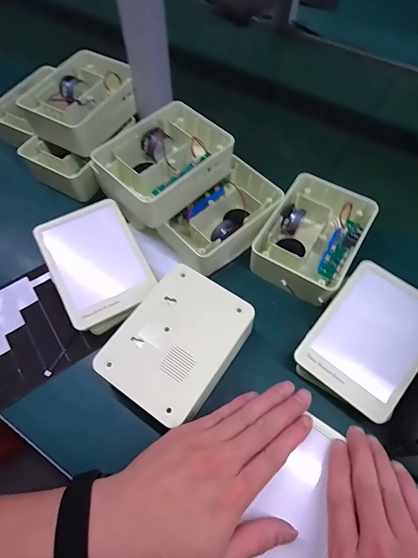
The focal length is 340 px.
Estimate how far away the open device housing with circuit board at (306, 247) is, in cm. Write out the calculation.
Edges: (337, 185), (283, 289)
Physical size: about 14.6 cm
Size in pixels = sqrt((337 - 283)^2 + (289 - 185)^2) = 117 px
Depth = focal length * physical size / size in pixels = 340 * 14.6 / 117 = 42.4 cm
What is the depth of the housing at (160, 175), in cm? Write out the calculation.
Edges: (122, 212), (227, 131)
Physical size: about 16.5 cm
Size in pixels = sqrt((227 - 122)^2 + (212 - 131)^2) = 133 px
Depth = focal length * physical size / size in pixels = 340 * 16.5 / 133 = 42.2 cm
